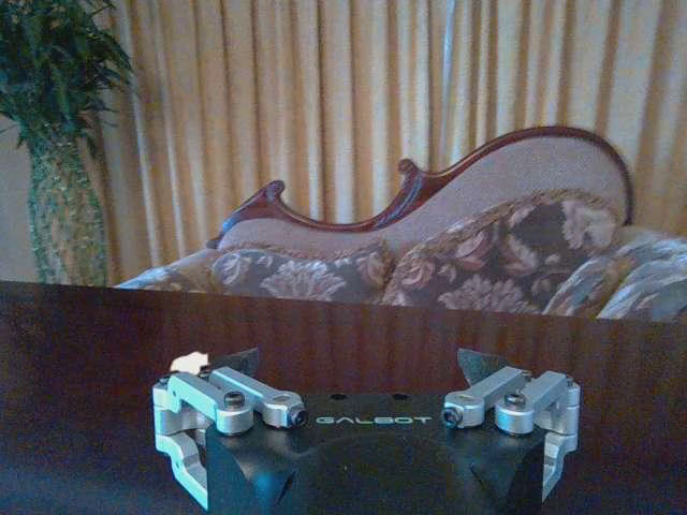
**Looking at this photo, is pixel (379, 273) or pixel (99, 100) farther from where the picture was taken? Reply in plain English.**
Of pixel (379, 273) and pixel (99, 100), the more remote from the camera is pixel (99, 100).

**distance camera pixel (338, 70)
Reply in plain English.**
The depth of pixel (338, 70) is 212 centimetres.

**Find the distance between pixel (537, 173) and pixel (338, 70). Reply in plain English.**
Measured in 3D, the distance from pixel (537, 173) to pixel (338, 70) is 115 centimetres.

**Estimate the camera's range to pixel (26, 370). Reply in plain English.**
Seen from the camera, pixel (26, 370) lies at a depth of 42 centimetres.

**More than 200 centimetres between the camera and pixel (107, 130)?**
yes

